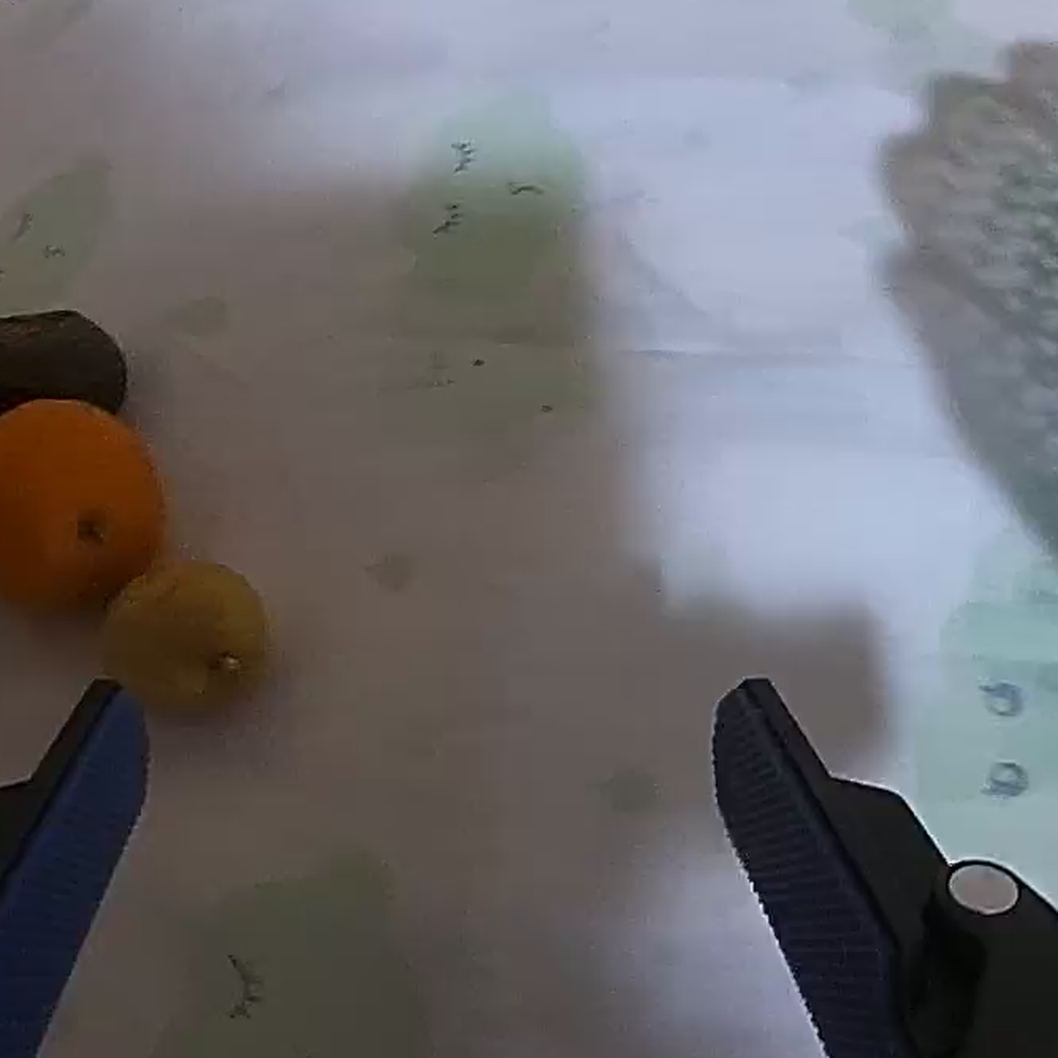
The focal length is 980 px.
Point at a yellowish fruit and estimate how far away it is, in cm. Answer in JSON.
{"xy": [190, 642], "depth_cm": 15.1}
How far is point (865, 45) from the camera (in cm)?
24.0
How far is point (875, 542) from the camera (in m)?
0.161
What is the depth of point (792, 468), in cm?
17.3
